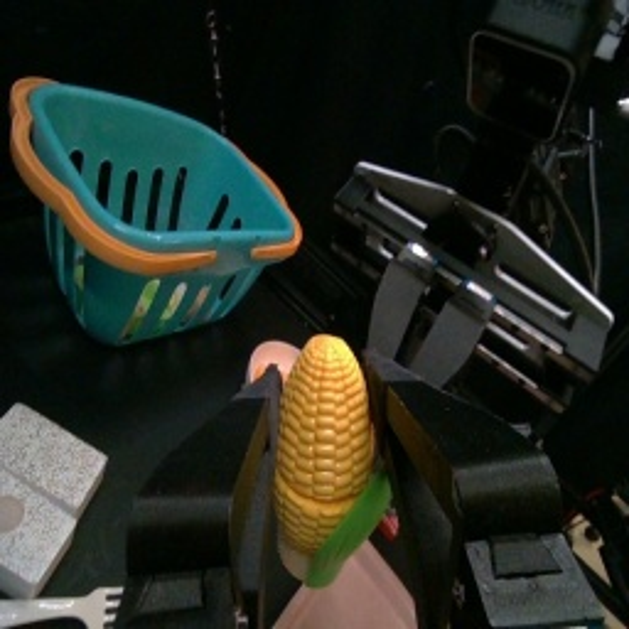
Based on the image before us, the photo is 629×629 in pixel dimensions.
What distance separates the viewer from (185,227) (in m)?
0.471

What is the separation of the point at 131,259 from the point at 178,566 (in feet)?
0.766

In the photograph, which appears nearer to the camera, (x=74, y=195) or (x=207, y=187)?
(x=74, y=195)

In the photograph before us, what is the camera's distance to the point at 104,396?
0.319 meters

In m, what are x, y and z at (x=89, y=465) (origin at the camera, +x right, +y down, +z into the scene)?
(-0.157, 0.077, 0.264)

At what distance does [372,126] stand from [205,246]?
1.275ft

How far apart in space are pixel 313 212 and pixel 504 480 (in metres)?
0.622

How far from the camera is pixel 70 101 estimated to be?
1.097 ft

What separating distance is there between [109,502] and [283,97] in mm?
519

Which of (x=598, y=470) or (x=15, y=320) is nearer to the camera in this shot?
(x=15, y=320)

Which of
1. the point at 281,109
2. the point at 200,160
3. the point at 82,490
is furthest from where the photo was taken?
the point at 281,109

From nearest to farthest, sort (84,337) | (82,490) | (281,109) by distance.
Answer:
(82,490) → (84,337) → (281,109)

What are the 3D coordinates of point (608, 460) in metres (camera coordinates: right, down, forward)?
(0.490, 0.180, 0.641)

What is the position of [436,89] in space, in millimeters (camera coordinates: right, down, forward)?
(177, -254, 566)

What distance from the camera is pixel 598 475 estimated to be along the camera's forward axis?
0.655m

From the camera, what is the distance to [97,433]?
0.979 ft

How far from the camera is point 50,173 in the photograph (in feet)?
0.886

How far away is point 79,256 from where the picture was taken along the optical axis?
0.295 metres

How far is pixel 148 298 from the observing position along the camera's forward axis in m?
0.318

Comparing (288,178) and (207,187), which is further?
(288,178)

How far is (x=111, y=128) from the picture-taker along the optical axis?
37.4 cm

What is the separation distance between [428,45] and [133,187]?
1.407ft
